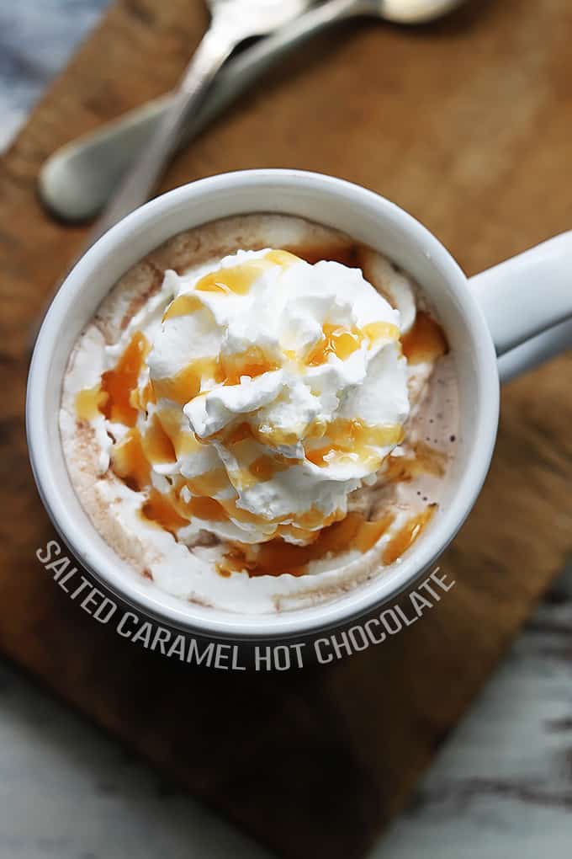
1. Estimate the true distance between the spot at pixel 10,213 and the beverage in mug seen at 262,416. Don't use digits.
twelve centimetres
2. Estimate the true distance between the mug rim seen at 358,592 and the spoon handle seen at 166,130. Don't use digits.
thirteen centimetres
3. Estimate the true distance between the spot at pixel 19,89 and the spot at pixel 389,267. Don't use digits.
fourteen centimetres
4. Tell me the distance between the camera and the spoon handle seen at 166,130. Don't use digits.
thirty-five centimetres
5. Find the distance between the beverage in mug seen at 262,416 and the camera. Don't use digits.
twenty-six centimetres
6. what depth is the mug rim seen at 358,592 at
Don't use digits.
twenty-eight centimetres
7. Identify whichever of the spot at pixel 389,267 and the spot at pixel 10,213 lies farther from the camera.
the spot at pixel 10,213
